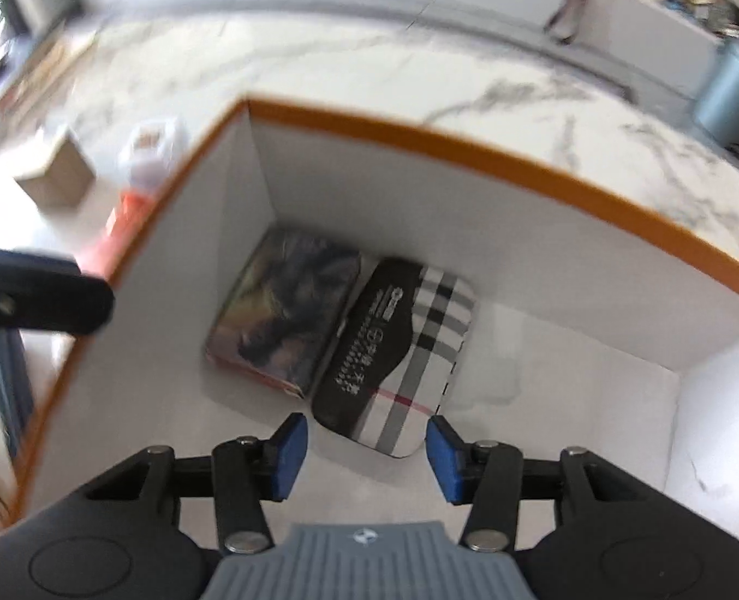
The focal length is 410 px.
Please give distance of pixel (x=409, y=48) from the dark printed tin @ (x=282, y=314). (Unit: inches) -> 12.9
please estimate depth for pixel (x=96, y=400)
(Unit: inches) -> 5.4
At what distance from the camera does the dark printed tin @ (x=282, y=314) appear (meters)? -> 0.210
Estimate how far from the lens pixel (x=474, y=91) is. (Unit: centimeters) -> 32.9
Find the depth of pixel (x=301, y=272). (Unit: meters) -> 0.221
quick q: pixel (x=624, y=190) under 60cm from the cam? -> Yes.
